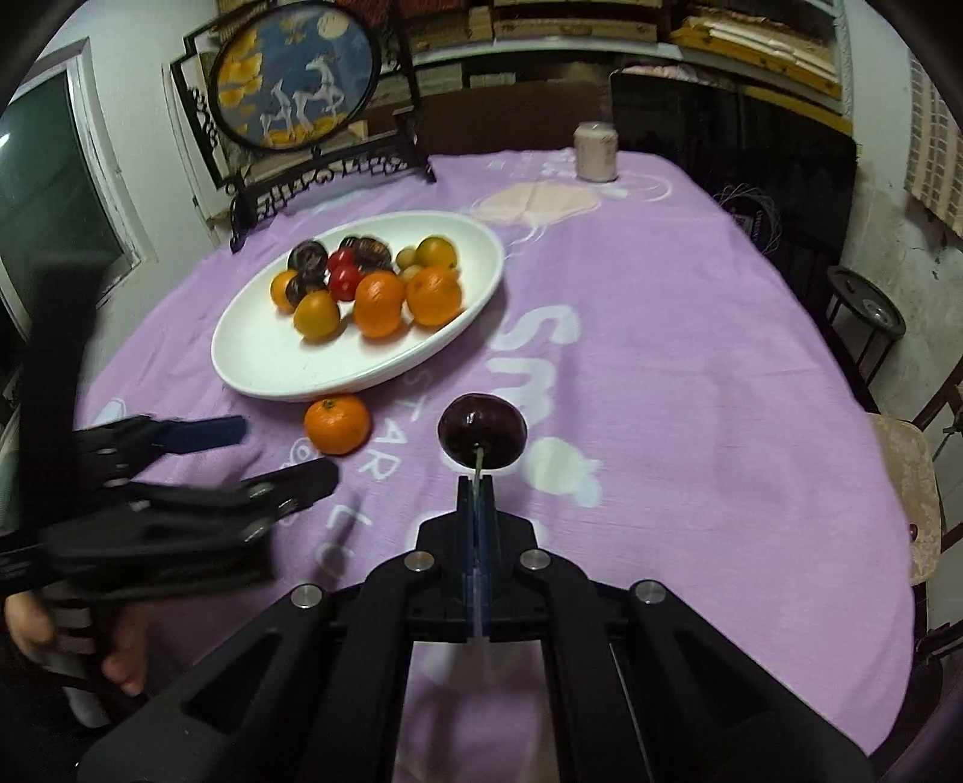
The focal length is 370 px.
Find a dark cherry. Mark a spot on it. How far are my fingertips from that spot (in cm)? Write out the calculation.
Where the fingertips would meet: pixel (480, 495), depth ≈ 12.9 cm
Dark cherry: pixel (489, 422), depth ≈ 12.4 cm
Ahead = object depth - fingertip depth = 12.4 - 12.9 = -0.5 cm
Right of the fingertips ≈ 0.3 cm
Down from the fingertips ≈ -2.7 cm
Total distance = √(ahead² + right² + down²) = √((-0.5)² + 0.3² + (-2.7)²) = 2.8 cm
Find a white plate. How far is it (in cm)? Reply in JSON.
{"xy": [259, 355], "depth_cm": 27.3}
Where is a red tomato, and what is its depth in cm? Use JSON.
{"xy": [346, 276], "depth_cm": 25.0}
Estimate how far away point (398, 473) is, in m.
0.19
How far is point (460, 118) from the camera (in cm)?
100.3
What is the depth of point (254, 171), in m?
1.19
